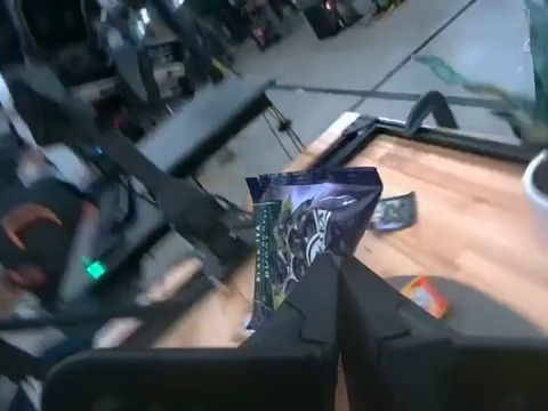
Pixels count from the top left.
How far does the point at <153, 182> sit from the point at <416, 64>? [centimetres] 278.4
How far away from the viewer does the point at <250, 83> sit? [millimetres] 1023
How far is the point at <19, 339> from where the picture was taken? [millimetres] 615
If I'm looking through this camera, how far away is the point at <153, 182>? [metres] 0.631
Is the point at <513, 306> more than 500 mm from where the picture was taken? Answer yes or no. No.
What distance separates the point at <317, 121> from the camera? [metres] 3.211
